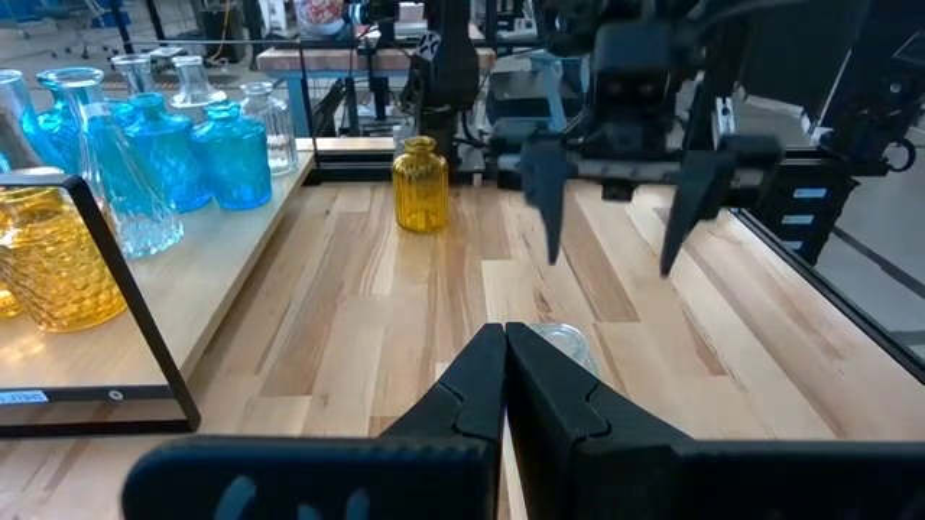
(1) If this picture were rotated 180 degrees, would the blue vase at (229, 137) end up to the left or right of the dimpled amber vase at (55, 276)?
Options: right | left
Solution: left
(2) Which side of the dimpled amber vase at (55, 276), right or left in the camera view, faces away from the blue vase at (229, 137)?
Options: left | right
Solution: left
